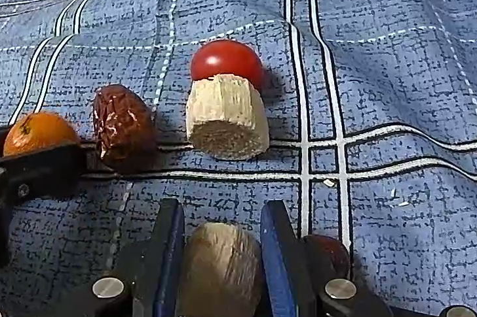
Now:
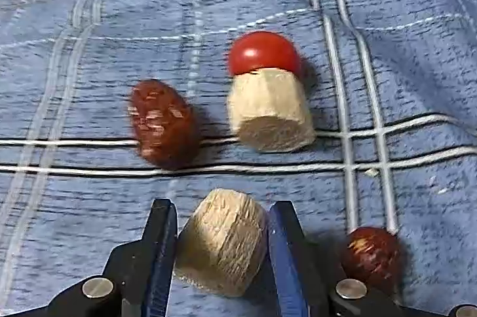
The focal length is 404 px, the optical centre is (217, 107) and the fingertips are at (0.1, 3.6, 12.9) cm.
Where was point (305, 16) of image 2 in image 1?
[273, 26]
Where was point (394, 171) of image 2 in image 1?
[352, 182]
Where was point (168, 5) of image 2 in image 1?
[144, 16]
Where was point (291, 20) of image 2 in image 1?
[260, 31]
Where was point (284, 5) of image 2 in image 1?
[253, 16]
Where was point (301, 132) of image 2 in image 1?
[254, 138]
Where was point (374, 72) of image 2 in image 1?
[337, 82]
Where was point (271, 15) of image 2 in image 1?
[241, 26]
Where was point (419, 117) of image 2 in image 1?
[381, 128]
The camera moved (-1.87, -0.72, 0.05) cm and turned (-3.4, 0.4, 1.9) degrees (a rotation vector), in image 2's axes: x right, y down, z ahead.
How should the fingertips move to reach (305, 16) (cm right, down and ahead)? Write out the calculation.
In image 1: (273, 26)
Lens distortion: small
Without the rotation = (273, 26) rotated by (3.4, -0.4, -1.9) degrees = (268, -1)
Parallax in x = 268 - 305 = -37 px
Pixels from centre = 268 - 217 = 51 px
Depth = (focal length · move right - pixels from centre · move ahead) / parallax = (404 · (-1.87) - 51 · 0.05) / (-37) = (-755.48 - 2.55) / (-37) = -758.03 / (-37) = 20.5 cm
Right of the camera ≈ 4.6 cm
Down from the camera ≈ -4.8 cm
Offset = (right, down, depth) - fingertips = (4.6, -4.8, 20.5) - (0.1, 3.6, 12.9) = (4.5, -8.4, 7.6) cm
Between the fingers? no
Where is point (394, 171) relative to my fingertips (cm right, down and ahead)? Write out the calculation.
In image 1: (352, 182)
Lens distortion: too large to triangulate
Depth by eye ≈ 14.8 cm
Right of the camera ≈ 7.0 cm
Down from the camera ≈ 2.5 cm
Offset = (right, down, depth) - fingertips = (7.0, 2.5, 14.8) - (0.1, 3.6, 12.9) = (6.9, -1.1, 1.9) cm
Between the fingers? no
